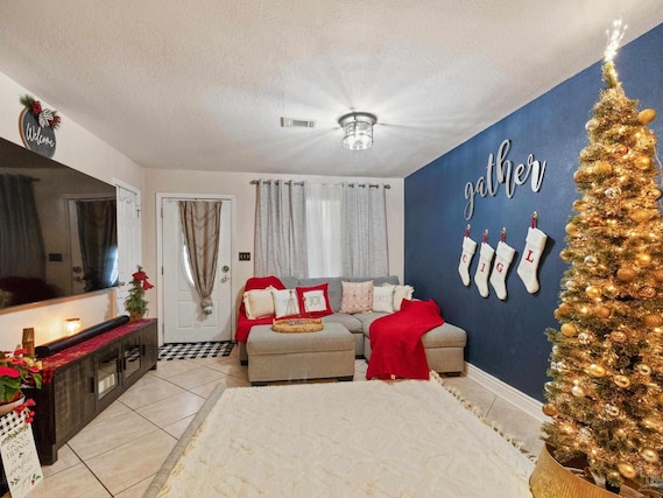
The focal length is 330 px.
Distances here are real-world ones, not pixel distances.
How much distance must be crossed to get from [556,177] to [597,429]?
5.08 feet

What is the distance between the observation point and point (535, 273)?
92.2 inches

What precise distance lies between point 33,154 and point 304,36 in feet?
5.89

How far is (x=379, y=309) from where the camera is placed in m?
4.13

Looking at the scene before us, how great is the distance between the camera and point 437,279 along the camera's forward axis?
3.89 meters

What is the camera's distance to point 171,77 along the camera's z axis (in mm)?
2087

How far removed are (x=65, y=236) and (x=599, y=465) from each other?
324cm

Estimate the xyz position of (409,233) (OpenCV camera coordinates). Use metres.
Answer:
(1.08, -0.21, 4.67)

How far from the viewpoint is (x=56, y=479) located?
172cm

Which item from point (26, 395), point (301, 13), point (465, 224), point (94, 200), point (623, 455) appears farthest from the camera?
point (465, 224)

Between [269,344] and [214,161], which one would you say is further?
[214,161]

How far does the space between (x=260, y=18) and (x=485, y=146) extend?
223 cm

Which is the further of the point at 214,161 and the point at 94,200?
the point at 214,161

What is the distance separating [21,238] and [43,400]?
932 millimetres

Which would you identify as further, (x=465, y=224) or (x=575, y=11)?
(x=465, y=224)

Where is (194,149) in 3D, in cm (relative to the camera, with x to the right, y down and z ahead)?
(-144, -104, 348)

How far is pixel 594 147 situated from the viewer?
1419 millimetres

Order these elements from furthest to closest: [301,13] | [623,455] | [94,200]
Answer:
[94,200]
[301,13]
[623,455]

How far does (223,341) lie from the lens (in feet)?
14.5

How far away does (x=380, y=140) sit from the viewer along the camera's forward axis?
10.6ft

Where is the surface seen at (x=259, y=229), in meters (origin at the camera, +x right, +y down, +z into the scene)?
(-0.96, -0.26, 4.41)

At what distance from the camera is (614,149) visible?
4.46 ft

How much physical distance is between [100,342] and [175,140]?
6.23 feet
